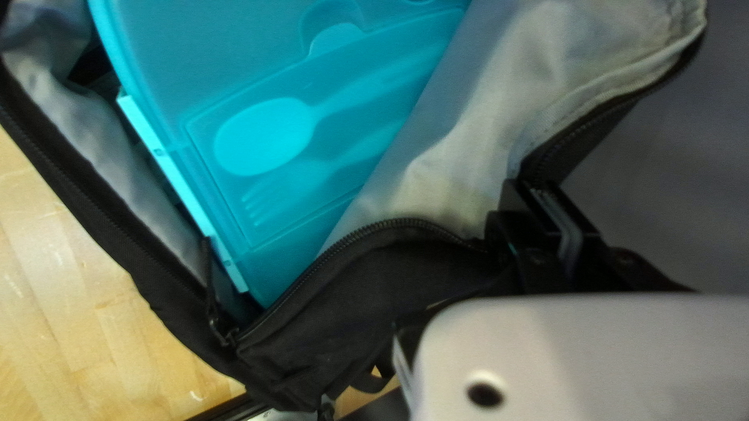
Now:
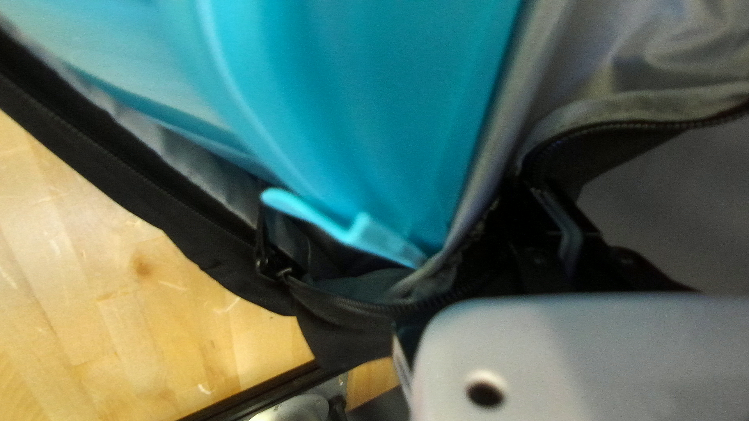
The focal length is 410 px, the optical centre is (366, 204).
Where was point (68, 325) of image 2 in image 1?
[68, 332]
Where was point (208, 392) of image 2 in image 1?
[200, 399]
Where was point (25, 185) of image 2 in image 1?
[33, 201]
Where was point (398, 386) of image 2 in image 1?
[385, 394]
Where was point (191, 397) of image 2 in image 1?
[183, 404]
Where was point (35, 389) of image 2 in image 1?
[35, 395]
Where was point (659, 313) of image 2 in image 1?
on the gripper
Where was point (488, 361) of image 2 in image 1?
on the gripper
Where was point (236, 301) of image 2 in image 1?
hidden
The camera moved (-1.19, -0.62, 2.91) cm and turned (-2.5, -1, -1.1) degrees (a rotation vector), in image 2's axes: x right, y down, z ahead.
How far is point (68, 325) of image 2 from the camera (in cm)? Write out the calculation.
In image 1: (68, 332)
Lens distortion: small
Without the rotation = (68, 332) rotated by (2.5, 1, 1.1) degrees = (80, 306)
Shift in y = 306 - 325 = -19 px
Pixels from centre = 306 - 204 = 102 px
Depth = (focal length × move down - pixels from centre × move ahead) / shift = (410 × (-0.62) - 102 × 2.91) / (-19) = (-254.2 - 296.82) / (-19) = -551.02 / (-19) = 29.0 cm
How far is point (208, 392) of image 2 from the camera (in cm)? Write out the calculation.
In image 1: (200, 399)
Lens distortion: small
Without the rotation = (200, 399) rotated by (2.5, 1, 1.1) degrees = (208, 373)
Shift in y = 373 - 392 = -19 px
Pixels from centre = 373 - 204 = 169 px
Depth = (focal length × move down - pixels from centre × move ahead) / shift = (410 × (-0.62) - 169 × 2.91) / (-19) = (-254.2 - 491.79) / (-19) = -745.99 / (-19) = 39.3 cm
